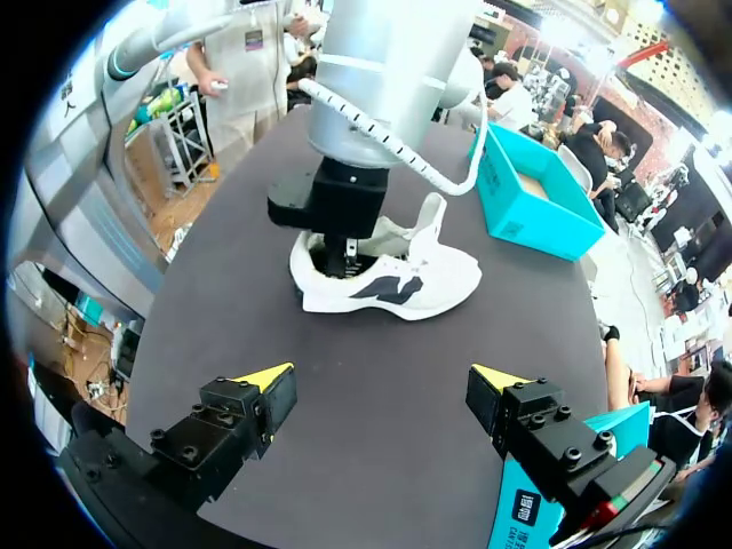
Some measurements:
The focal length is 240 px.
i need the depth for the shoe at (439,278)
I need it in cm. 33 cm
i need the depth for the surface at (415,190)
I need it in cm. 52 cm
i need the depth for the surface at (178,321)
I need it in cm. 29 cm
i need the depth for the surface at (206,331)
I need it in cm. 30 cm
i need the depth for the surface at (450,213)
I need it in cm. 50 cm
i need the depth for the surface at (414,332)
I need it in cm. 36 cm
